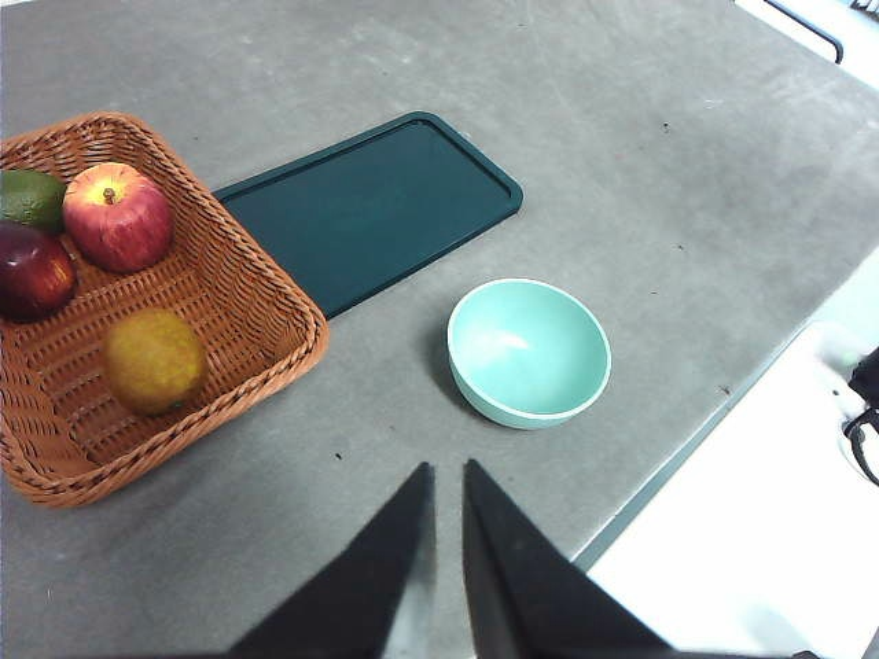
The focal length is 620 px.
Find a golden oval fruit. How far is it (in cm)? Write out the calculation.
Position in the image: (154, 361)
Edges: (130, 315), (176, 406)
Size in pixels = √((176 − 130)² + (406 − 315)²) = 102 px
Actual size ≈ 6.6 cm
Distance = focal length × actual size / size in pixels = 620 × 6.6 / 102 = 40.1 cm
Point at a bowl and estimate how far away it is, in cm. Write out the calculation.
Position in the image: (529, 350)
Edges: (449, 366), (608, 339)
Size in pixels = √((608 − 449)² + (366 − 339)²) = 161 px
Actual size ≈ 12.4 cm
Distance = focal length × actual size / size in pixels = 620 × 12.4 / 161 = 47.8 cm
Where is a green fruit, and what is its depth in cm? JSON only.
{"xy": [32, 199], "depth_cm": 44.0}
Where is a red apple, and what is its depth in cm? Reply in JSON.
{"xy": [118, 216], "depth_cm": 42.7}
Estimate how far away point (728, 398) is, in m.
0.516
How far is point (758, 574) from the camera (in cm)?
43.2
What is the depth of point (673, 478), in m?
0.467
